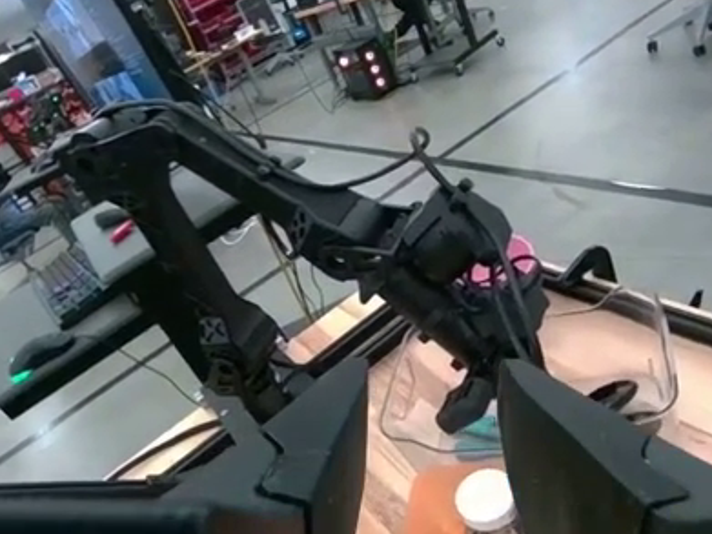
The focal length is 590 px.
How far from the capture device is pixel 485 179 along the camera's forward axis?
3.190m

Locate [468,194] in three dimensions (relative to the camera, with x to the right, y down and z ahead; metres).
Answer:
(0.095, -0.061, 0.495)

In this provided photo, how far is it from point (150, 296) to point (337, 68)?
15.215 feet

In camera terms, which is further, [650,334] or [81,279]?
[81,279]

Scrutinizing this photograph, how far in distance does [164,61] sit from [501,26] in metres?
5.139

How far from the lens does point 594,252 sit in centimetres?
73.9

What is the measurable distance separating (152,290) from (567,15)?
4.925 m

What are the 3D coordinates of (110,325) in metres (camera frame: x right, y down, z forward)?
(-0.460, 0.110, 1.126)

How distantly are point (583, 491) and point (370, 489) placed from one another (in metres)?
0.590

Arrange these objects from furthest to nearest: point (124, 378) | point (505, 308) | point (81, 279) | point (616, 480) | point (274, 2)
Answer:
point (274, 2) → point (124, 378) → point (81, 279) → point (505, 308) → point (616, 480)

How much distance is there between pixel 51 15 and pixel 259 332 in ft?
3.015

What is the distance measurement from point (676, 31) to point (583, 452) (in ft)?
14.777

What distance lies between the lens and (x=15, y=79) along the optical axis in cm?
466.2

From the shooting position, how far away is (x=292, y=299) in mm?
3019

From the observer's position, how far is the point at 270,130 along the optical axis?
5.713 metres

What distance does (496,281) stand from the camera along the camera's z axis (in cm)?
50.3

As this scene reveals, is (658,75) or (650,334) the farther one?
(658,75)

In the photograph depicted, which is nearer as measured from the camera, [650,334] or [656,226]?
[650,334]

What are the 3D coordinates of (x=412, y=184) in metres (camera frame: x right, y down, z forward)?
(0.343, -0.491, 3.581)

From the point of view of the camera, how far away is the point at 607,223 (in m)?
2.421

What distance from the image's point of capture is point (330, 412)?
8.1 centimetres

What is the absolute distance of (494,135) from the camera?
361.5 cm

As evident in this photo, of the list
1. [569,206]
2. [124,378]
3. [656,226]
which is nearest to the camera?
[656,226]
